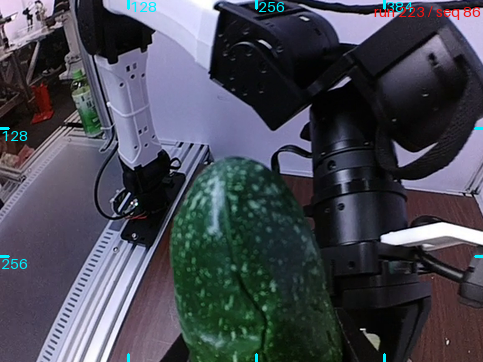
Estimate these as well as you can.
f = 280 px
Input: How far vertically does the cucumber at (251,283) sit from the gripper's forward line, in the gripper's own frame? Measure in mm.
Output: 43 millimetres up
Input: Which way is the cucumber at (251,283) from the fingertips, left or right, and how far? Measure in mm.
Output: 6 millimetres to the left
